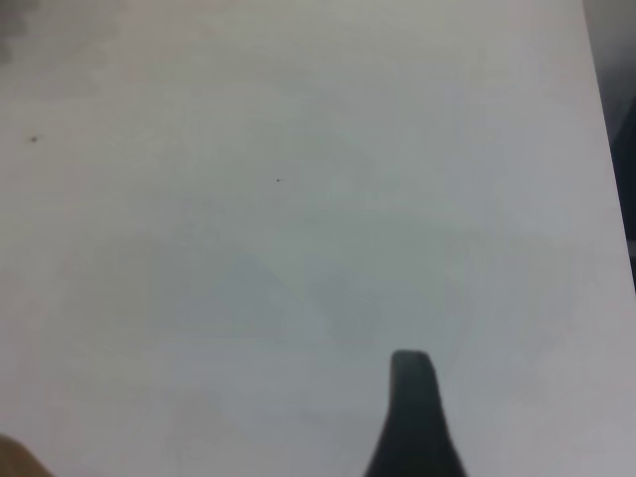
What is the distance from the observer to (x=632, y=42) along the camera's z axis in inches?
32.93

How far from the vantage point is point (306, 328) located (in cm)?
45.3

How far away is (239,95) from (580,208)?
324 mm

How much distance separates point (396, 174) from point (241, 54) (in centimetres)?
20.4

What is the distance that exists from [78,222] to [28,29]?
24.2cm

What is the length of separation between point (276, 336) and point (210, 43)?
323mm

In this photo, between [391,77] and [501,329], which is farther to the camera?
[391,77]

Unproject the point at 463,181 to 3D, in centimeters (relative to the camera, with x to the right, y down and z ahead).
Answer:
(13.4, -5.5, 53.6)

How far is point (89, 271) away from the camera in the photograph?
46.6cm

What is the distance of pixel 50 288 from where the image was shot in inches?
17.92

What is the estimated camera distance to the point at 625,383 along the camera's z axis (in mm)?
445

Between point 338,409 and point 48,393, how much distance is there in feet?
0.650

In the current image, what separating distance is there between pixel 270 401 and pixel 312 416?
0.031 m

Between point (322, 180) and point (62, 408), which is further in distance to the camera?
point (322, 180)

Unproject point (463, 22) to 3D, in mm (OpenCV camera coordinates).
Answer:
(161, -237, 651)

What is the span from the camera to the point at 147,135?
0.542 meters

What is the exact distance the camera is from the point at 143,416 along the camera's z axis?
0.411 metres

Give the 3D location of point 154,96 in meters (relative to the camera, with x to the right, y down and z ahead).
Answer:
(-0.148, -0.137, 0.568)

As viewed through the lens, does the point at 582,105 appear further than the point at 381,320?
Yes

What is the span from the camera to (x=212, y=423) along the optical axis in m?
0.411

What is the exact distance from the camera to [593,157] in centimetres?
56.1
